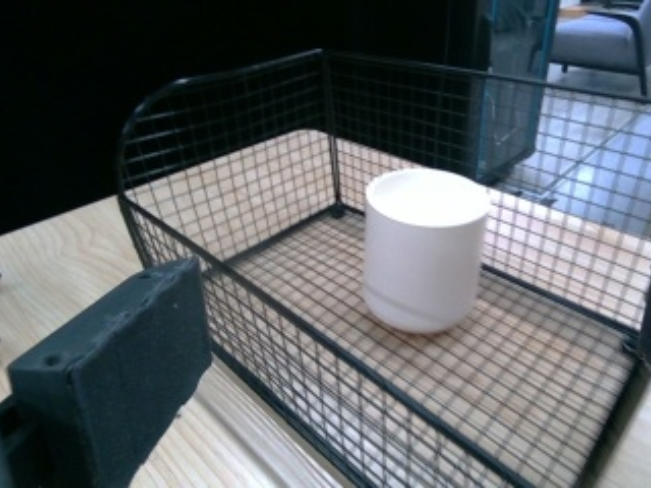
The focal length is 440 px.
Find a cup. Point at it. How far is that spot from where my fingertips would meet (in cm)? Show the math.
Where the fingertips would meet: at (420, 269), depth ≈ 11.2 cm
Cup: at (424, 249), depth ≈ 26.4 cm
Forward = object depth - fingertip depth = 26.4 - 11.2 = 15.2 cm
Right of the fingertips ≈ 1.4 cm
Down from the fingertips ≈ -0.3 cm
Distance = sqrt(forward^2 + right^2 + down^2) = sqrt(15.2^2 + 1.4^2 + (-0.3)^2) = 15.3 cm
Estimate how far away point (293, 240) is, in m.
0.431
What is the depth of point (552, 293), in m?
0.345
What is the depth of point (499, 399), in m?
0.271
